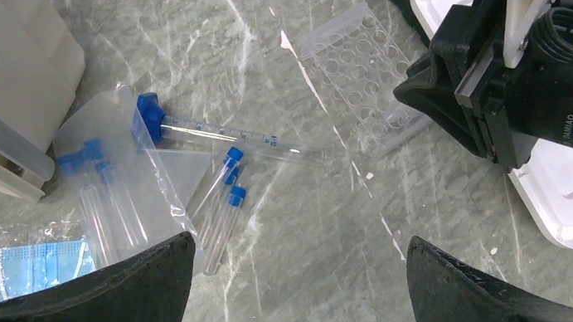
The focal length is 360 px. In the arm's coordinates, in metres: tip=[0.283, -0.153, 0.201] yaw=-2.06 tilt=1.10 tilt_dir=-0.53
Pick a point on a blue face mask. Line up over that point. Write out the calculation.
Blue face mask: at (24, 269)
Spot straight below the gripper: (290, 260)
Error right in the image ≈ -0.234 m
Error up in the image ≈ -0.012 m
Image right, in the arm's axes = (cos(yaw), sin(yaw)) = (cos(-2.06), sin(-2.06)) = (-0.470, -0.883)
Image up, in the arm's axes = (-sin(yaw), cos(yaw)) = (0.883, -0.470)
Move = error right · image right + error up · image up = -0.234 · (-0.470, -0.883) + (-0.012) · (0.883, -0.470) = (0.099, 0.212) m
New position = tip + move = (0.283, -0.153) + (0.099, 0.212) = (0.382, 0.059) m
Distance to move = √(0.099² + 0.212²) = 0.234 m
Lined up already (within 0.02 m)? 0.234 ≥ 0.02, so no
